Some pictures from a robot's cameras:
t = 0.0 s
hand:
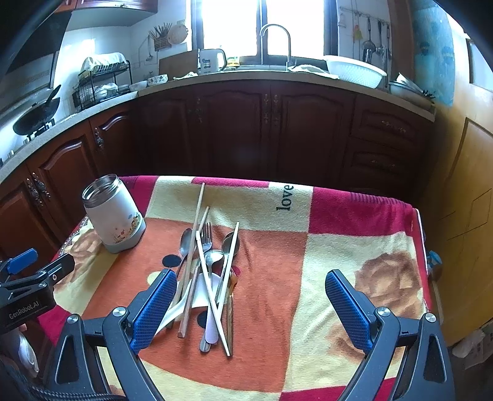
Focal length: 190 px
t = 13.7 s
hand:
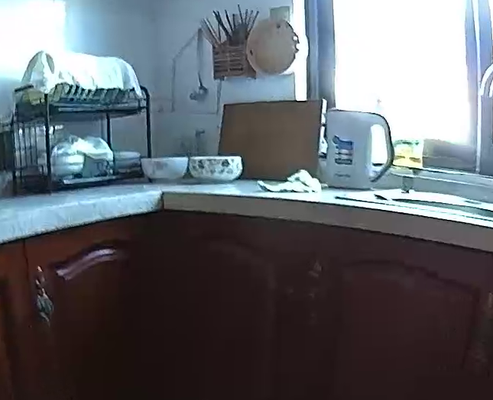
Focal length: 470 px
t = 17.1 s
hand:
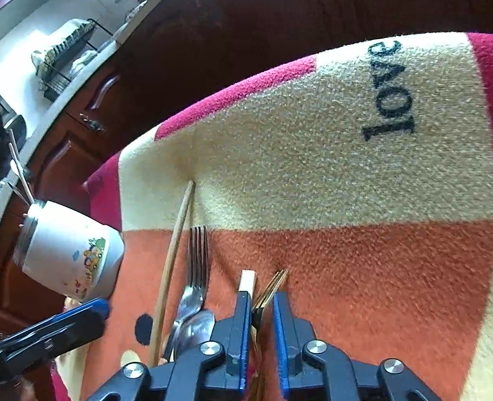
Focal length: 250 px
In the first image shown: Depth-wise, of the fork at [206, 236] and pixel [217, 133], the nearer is the fork at [206, 236].
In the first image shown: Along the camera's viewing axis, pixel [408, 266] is 9.7 in out.
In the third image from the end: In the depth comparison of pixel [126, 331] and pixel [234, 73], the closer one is pixel [126, 331].
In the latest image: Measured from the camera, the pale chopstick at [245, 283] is 5.2 in away.
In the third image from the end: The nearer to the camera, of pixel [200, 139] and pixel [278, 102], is pixel [278, 102].
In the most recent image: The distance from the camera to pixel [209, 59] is 33.6 in.
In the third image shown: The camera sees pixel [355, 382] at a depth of 2.1 in.
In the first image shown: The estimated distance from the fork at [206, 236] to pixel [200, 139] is 34.1 in.
